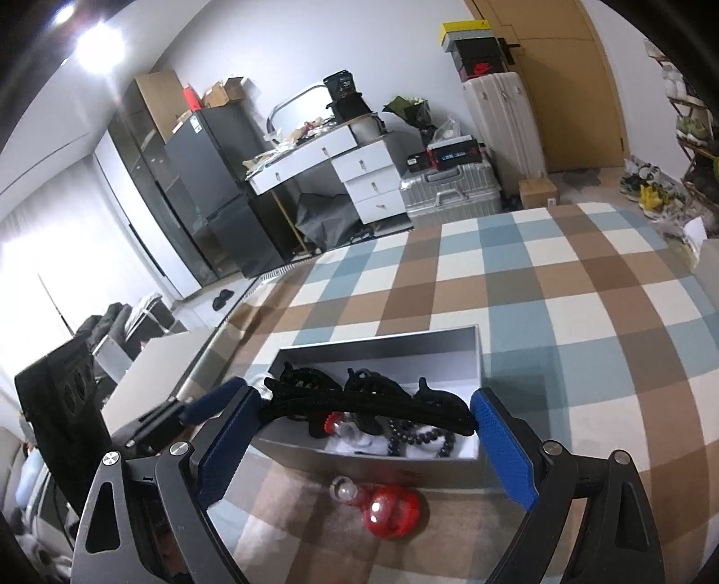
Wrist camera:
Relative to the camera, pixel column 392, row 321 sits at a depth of 33 centimeters.
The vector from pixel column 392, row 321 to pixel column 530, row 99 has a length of 195 centimeters.
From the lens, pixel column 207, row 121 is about 137 centimeters away.
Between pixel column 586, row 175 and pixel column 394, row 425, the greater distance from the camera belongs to pixel column 586, row 175.
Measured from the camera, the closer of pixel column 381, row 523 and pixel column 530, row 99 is pixel column 381, row 523.
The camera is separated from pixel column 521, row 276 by 29 centimeters.
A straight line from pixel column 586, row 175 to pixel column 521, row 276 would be 187 centimeters long.
